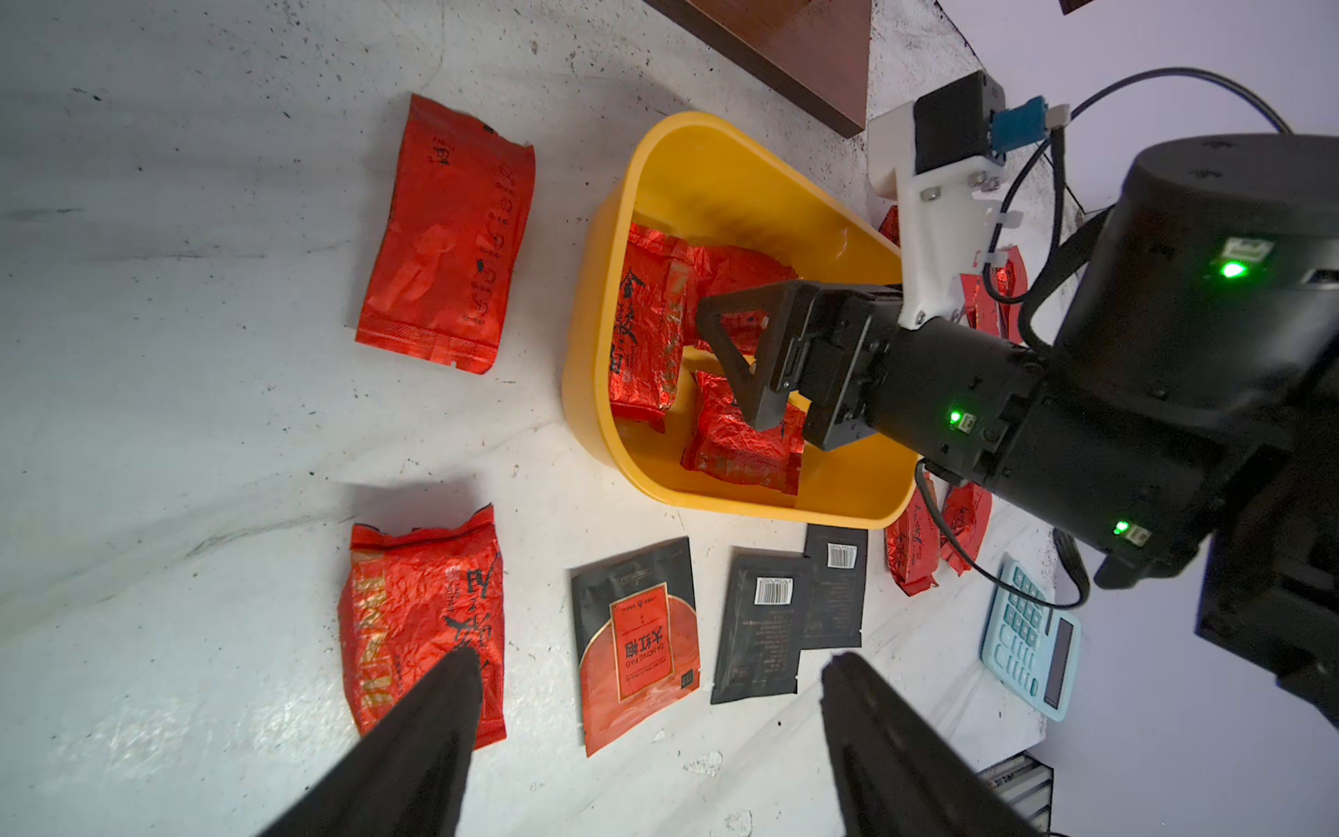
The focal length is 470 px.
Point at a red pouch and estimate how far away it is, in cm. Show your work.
Location: (434, 306)
Opposite edges: (423, 358), (479, 120)
Span in the image = sqrt((479 - 423)^2 + (358 - 120)^2) = 244 px
True span ≈ 10.3 cm
Depth = focal length * true span / span in the image = 470 * 10.3 / 244 = 19.8 cm
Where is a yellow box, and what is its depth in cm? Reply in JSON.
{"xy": [704, 187], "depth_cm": 25.0}
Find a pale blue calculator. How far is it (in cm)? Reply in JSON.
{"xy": [1029, 652], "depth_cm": 53.8}
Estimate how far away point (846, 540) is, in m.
0.369
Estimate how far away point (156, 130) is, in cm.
15.8
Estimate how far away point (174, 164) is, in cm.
16.0
